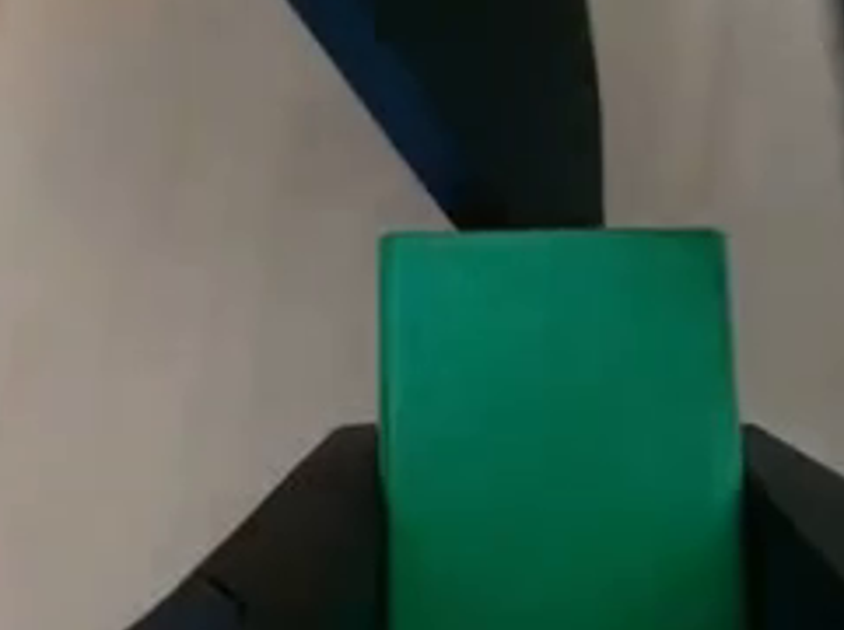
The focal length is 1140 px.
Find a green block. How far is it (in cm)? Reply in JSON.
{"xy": [558, 344], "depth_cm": 9.1}
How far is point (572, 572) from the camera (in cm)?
8.8
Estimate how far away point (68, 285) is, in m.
0.171
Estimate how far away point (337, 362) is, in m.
0.153
